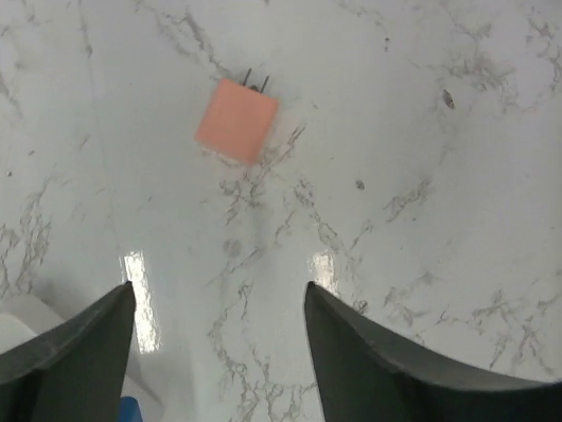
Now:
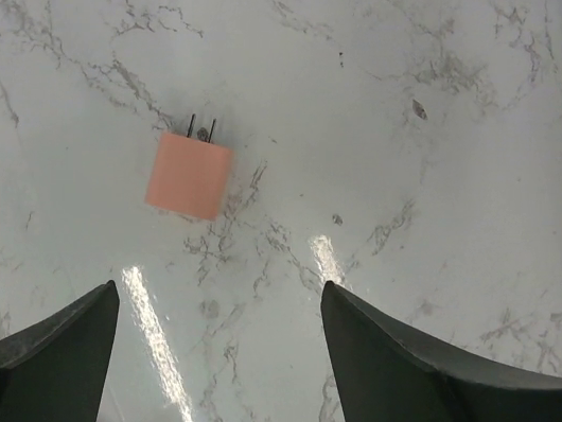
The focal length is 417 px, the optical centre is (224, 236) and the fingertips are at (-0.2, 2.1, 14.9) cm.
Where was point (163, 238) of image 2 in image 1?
[202, 176]
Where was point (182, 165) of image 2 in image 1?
[234, 109]
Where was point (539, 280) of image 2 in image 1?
[532, 269]
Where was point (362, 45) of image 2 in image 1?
[406, 34]
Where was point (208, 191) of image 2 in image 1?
[250, 140]
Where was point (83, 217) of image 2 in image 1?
[133, 147]
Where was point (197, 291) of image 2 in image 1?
[224, 229]
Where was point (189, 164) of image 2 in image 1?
[240, 109]
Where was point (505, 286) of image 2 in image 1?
[501, 270]
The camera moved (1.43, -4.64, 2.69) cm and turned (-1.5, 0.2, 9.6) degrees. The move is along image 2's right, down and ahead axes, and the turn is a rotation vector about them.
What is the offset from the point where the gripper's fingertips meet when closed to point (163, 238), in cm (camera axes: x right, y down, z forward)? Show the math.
Match in image 1: (202, 176)
Lens distortion: small
Corrected for the turn = (202, 176) rotated by (1.5, -0.2, -9.6) degrees = (190, 170)
Shift in y = 170 - 238 = -68 px
Pixels from centre = 170 - 236 = -66 px
Depth = (focal length * move down - pixels from centre * move ahead) / shift = (417 * (-4.64) - (-66) * 2.69) / (-68) = (-1934.88 - (-177.54)) / (-68) = -1757.34 / (-68) = 25.8 cm
Right of the camera = (x - centre x) * depth / focal length = (163 - 224) * 25.8 / 417 = -3.8 cm
Down from the camera = (y - centre y) * depth / focal length = (238 - 236) * 25.8 / 417 = 0.1 cm
From the fingertips = (right, down, depth) - fingertips = (-3.8, 0.1, 25.8) - (-0.2, 2.1, 14.9) = (-3.6, -2.0, 10.9) cm
Would closing now pinch that exact spot? no
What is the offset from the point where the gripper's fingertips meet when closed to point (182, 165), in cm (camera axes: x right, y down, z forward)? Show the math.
Match in image 1: (234, 109)
Lens distortion: small
Corrected for the turn = (234, 109) rotated by (1.5, -0.2, -9.6) degrees = (210, 97)
Shift in y = 97 - 165 = -68 px
Pixels from centre = 97 - 236 = -139 px
Depth = (focal length * move down - pixels from centre * move ahead) / shift = (417 * (-4.64) - (-139) * 2.69) / (-68) = (-1934.88 - (-373.91)) / (-68) = -1560.97 / (-68) = 23.0 cm
Right of the camera = (x - centre x) * depth / focal length = (182 - 224) * 23.0 / 417 = -2.3 cm
Down from the camera = (y - centre y) * depth / focal length = (165 - 236) * 23.0 / 417 = -3.9 cm
From the fingertips = (right, down, depth) - fingertips = (-2.3, -3.9, 23.0) - (-0.2, 2.1, 14.9) = (-2.1, -6.0, 8.1) cm
Would closing now pinch that exact spot? no
